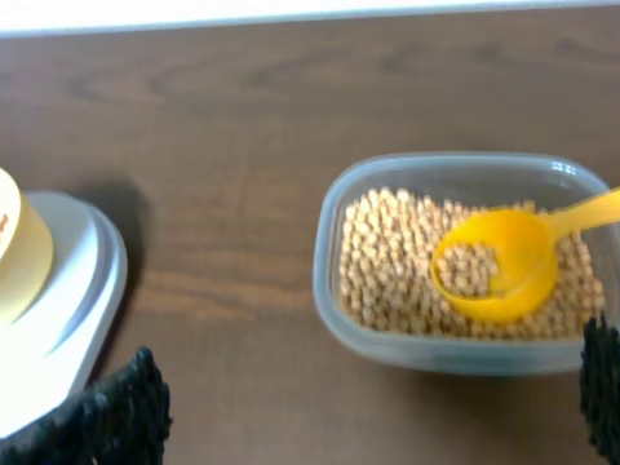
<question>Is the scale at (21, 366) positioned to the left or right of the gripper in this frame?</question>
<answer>left</answer>
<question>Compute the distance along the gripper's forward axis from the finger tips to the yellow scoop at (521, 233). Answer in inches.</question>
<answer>5.3 inches</answer>
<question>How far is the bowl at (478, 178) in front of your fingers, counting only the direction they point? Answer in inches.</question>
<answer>6.5 inches</answer>
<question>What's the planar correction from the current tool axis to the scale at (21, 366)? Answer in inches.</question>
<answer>left by 8.0 inches / down by 4.2 inches</answer>
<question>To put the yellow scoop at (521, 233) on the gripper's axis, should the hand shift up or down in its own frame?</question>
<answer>down</answer>
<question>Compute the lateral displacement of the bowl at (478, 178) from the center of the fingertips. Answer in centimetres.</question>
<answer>right by 7.0 centimetres</answer>
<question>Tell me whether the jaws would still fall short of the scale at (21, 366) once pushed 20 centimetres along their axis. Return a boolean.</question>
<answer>false</answer>
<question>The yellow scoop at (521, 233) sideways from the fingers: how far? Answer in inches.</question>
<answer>right by 3.4 inches</answer>
